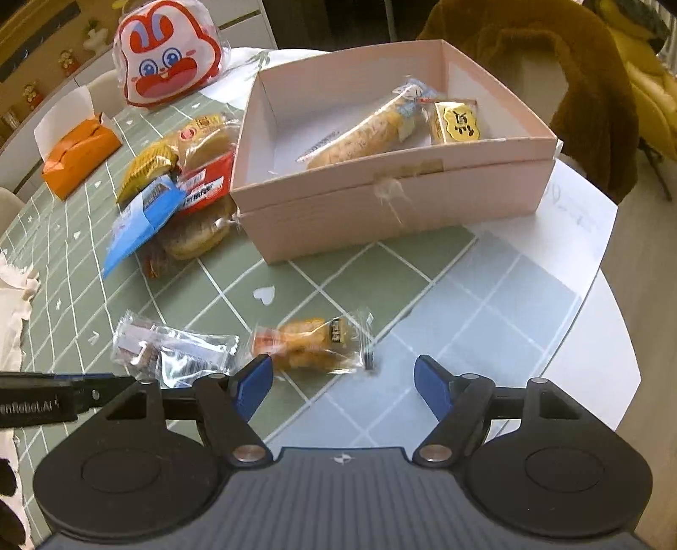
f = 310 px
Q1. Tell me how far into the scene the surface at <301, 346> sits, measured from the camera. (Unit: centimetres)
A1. 16.4

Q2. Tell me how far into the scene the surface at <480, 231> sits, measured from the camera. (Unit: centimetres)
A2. 19.9

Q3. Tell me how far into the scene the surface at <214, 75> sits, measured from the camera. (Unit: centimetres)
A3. 42.6

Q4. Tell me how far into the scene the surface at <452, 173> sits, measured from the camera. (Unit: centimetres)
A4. 16.8

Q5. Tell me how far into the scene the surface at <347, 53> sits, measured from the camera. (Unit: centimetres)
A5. 25.1

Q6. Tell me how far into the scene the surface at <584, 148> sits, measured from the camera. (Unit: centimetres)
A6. 36.2

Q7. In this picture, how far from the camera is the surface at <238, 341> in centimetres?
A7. 18.9

